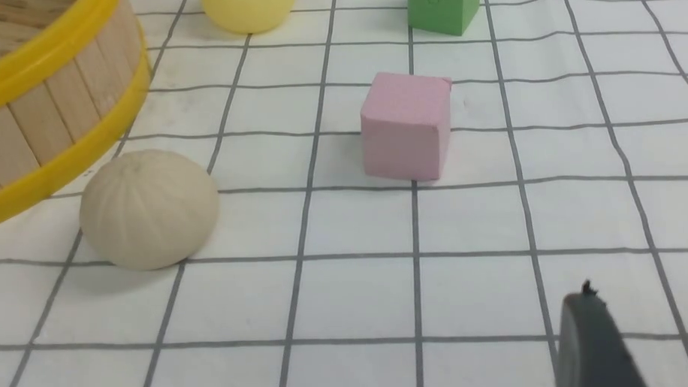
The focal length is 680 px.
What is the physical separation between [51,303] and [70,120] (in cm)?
8.7

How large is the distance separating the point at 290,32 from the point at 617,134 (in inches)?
7.74

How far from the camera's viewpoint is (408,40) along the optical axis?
0.387 metres

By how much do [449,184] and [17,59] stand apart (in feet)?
0.611

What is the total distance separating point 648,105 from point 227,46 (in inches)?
9.17

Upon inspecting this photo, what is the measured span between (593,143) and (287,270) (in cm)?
15.3

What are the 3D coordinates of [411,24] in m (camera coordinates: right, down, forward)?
(0.040, -0.099, 0.396)

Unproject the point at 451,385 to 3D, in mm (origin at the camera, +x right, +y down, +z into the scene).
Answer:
(36, 65, 232)

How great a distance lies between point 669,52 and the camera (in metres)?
0.355

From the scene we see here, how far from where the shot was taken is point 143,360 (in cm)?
25.3

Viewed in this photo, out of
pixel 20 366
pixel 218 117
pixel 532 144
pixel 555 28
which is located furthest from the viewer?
pixel 555 28

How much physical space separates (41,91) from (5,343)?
0.342ft

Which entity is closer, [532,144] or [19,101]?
[19,101]

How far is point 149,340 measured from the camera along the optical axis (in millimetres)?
259

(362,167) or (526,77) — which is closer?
(362,167)

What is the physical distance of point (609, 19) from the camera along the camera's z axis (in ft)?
1.258

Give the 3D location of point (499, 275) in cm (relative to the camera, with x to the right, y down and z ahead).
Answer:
(6.0, 3.2, 26.3)

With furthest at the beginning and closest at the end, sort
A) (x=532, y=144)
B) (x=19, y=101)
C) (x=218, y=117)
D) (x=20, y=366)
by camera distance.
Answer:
(x=218, y=117)
(x=532, y=144)
(x=19, y=101)
(x=20, y=366)

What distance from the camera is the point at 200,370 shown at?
0.247 meters

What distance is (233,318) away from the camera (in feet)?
0.857

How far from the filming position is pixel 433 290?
261 millimetres

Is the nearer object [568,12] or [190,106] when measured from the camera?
[190,106]

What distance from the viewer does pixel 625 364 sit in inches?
3.41
